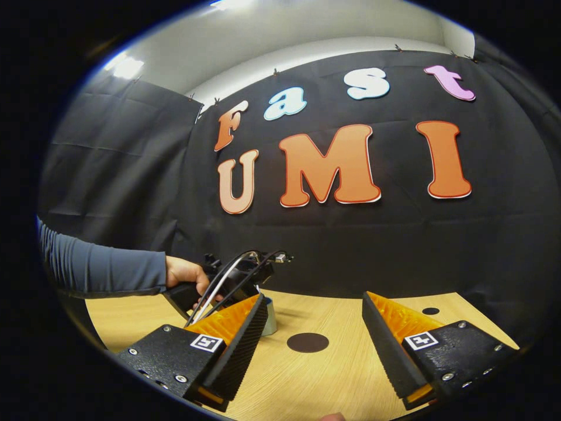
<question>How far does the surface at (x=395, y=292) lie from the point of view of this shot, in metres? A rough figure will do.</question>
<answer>0.48</answer>
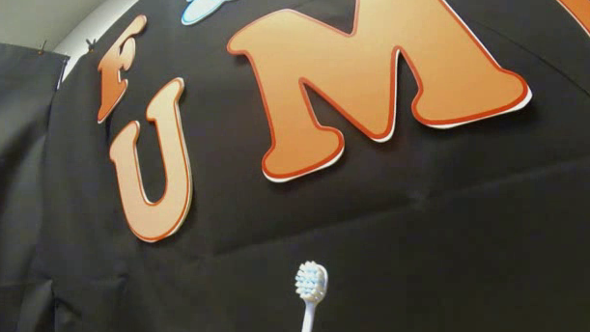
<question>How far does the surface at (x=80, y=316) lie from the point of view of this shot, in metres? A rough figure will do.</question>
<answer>0.54</answer>
